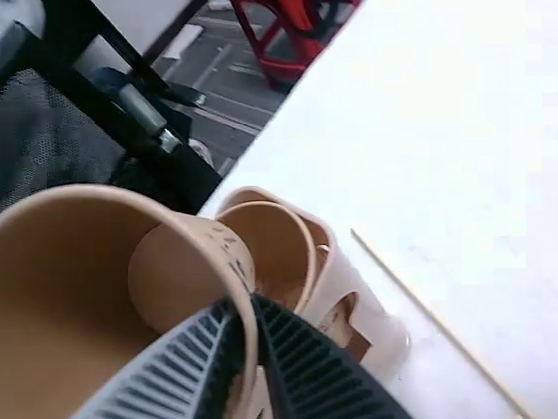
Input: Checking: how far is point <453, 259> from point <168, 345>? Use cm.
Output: 24.1 centimetres
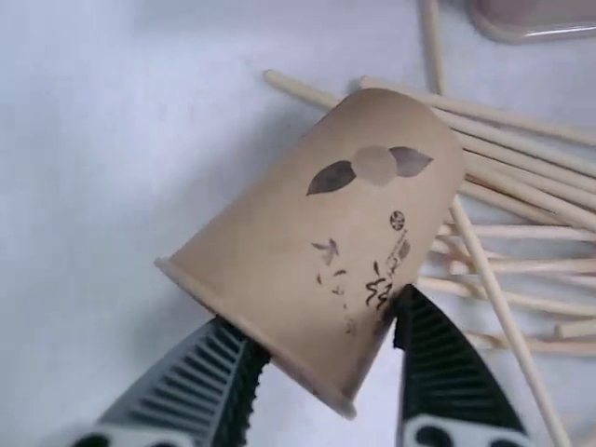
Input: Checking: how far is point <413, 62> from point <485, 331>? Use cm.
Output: 10.7 centimetres
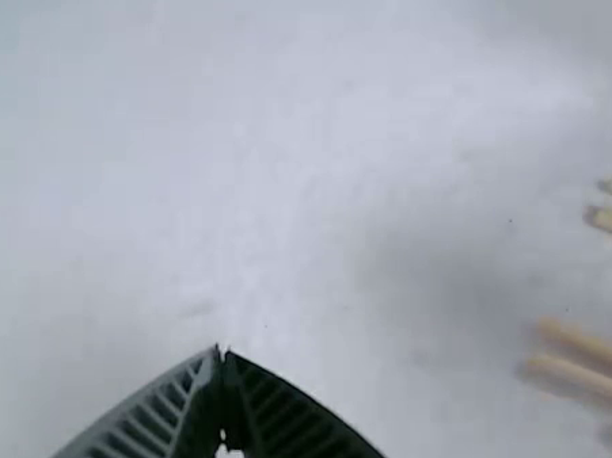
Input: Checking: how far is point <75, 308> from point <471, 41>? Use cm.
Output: 18.0 centimetres
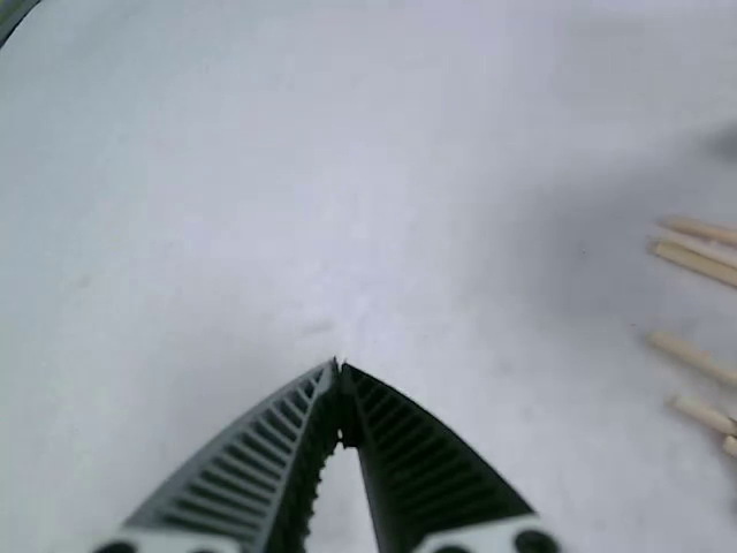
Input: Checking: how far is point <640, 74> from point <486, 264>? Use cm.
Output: 11.7 centimetres
